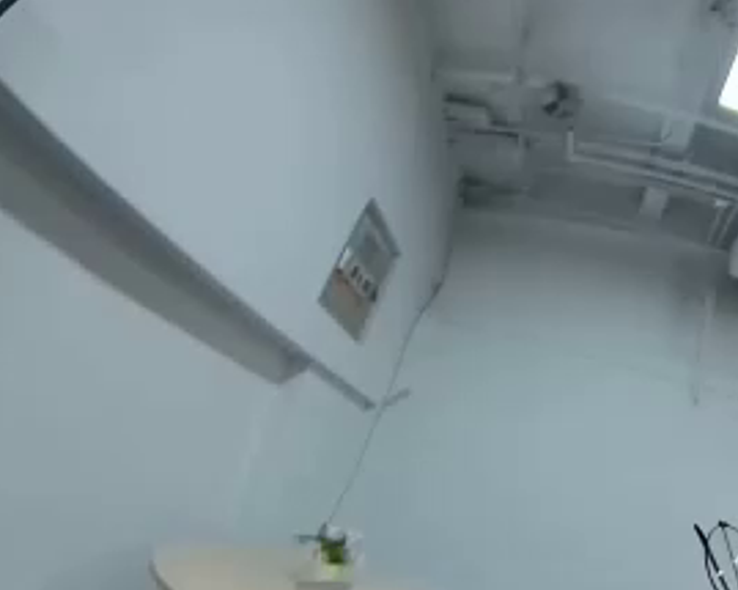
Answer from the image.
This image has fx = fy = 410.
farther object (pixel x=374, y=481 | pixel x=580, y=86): pixel x=374, y=481
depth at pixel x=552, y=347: 229 cm
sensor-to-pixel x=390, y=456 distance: 231 cm
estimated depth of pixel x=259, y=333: 181 cm
